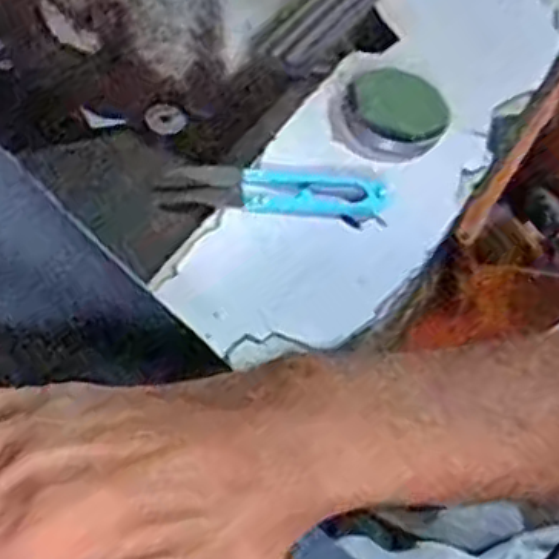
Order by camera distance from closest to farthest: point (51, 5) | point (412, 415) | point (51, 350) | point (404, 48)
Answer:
point (412, 415) → point (51, 350) → point (51, 5) → point (404, 48)

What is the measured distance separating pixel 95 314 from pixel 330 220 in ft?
0.436

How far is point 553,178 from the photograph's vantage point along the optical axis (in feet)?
1.927

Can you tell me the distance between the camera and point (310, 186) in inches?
18.25

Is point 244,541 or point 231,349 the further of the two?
point 231,349

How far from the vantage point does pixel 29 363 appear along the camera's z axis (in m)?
0.377

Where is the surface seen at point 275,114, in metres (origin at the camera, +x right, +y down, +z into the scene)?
(-0.003, -0.089, 0.514)

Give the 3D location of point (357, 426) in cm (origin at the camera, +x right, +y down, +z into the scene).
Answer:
(2.5, 4.8, 31.3)

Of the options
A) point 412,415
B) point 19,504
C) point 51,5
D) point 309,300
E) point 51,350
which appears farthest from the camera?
point 51,5

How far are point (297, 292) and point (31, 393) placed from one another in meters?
0.140

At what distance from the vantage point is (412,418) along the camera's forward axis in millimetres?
319

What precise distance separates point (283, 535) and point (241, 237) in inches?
6.67

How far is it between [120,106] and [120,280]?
131 mm

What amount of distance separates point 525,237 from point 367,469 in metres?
0.307

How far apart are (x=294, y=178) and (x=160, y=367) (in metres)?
0.132

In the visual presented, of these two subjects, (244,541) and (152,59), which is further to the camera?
(152,59)

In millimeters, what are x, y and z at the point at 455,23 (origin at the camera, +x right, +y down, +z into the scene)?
(124, -182, 691)

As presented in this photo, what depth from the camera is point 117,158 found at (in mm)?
460

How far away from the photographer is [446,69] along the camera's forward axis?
72.1 cm

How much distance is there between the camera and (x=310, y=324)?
16.43 inches

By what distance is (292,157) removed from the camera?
47.4 cm

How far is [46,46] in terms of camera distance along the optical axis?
19.64 inches
